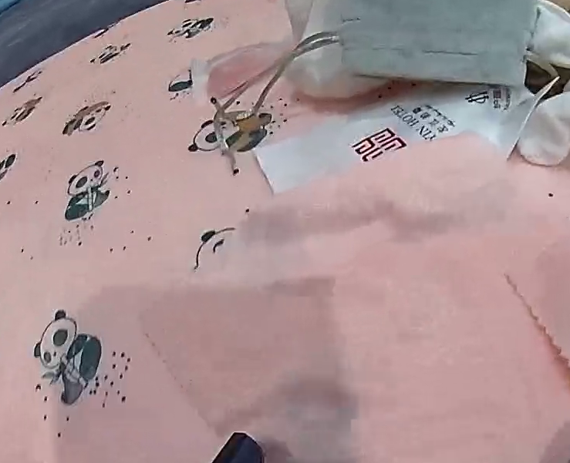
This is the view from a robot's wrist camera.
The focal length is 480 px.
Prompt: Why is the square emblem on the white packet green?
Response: The square emblem is actually red, not green.

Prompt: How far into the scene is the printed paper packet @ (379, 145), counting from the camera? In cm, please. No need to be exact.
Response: Around 17 cm.

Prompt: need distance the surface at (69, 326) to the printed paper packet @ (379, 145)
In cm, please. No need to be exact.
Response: roughly 13 cm

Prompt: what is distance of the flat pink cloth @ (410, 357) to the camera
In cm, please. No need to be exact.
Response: 12 cm.

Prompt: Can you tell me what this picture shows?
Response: A pink panda-print cloth covers a surface, with plain pink fabric, a white printed paper packet and a pale item with elastic-like loops lying on top.

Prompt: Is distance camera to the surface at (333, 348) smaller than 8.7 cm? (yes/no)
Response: no

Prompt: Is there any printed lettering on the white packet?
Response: Yes, there is.

